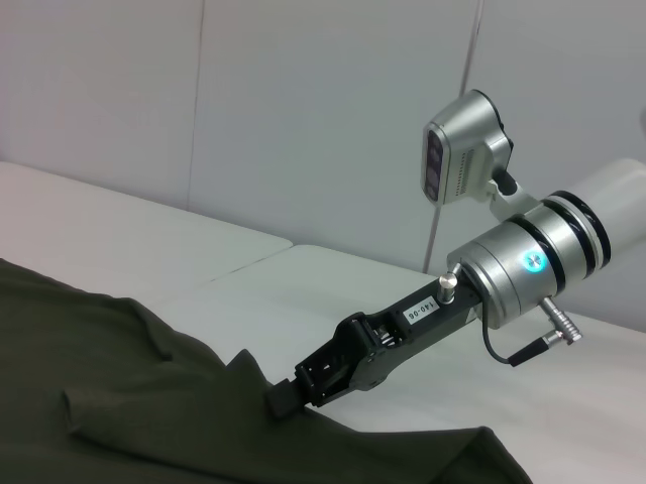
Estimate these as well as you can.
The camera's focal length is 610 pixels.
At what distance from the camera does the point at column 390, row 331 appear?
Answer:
0.40 m or so.
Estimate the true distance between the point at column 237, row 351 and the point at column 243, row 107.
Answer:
Around 0.46 m, point to point.
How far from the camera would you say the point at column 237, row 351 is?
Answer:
Somewhere near 0.52 m.
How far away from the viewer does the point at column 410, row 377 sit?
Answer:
Around 0.52 m.
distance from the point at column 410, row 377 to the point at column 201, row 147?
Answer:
I get 0.54 m.
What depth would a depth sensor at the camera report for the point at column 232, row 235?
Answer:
Somewhere near 0.86 m.
